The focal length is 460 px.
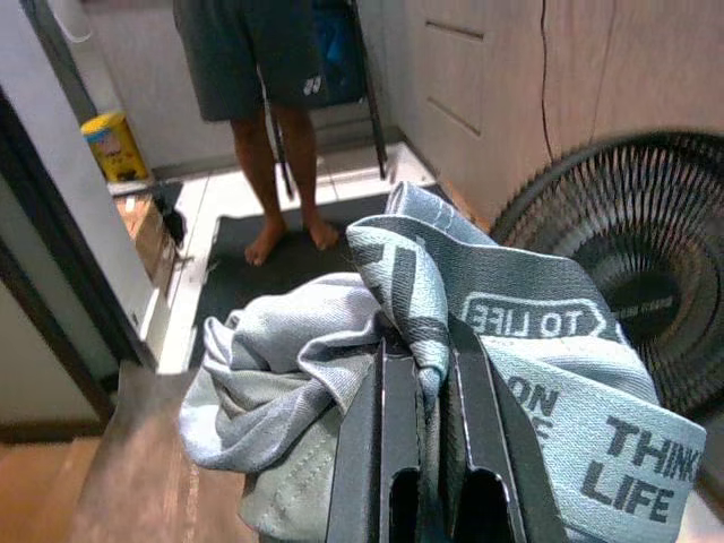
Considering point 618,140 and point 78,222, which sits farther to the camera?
point 78,222

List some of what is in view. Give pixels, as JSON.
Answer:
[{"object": "cloth", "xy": [498, 341]}]

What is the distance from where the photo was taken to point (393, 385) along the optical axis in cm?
8.0

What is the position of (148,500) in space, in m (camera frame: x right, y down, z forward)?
(-0.396, 0.416, 0.839)

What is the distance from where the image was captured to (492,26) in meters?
1.086

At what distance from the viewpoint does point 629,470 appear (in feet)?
0.352

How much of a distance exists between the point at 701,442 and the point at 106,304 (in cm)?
105.6

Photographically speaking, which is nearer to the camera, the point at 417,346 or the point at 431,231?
the point at 417,346

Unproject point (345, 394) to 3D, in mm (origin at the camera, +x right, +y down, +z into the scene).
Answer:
(-5, 28, 106)

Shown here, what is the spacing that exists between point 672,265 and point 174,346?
1.063m

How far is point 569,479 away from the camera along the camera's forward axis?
104 mm

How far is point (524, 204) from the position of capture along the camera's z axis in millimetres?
437

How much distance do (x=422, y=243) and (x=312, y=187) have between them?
1.377 metres

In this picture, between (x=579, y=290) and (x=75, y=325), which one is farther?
(x=75, y=325)

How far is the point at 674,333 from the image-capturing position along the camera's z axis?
47.0cm

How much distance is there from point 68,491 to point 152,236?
66.1 cm

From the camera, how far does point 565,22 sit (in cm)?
82.2

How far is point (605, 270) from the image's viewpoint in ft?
1.506
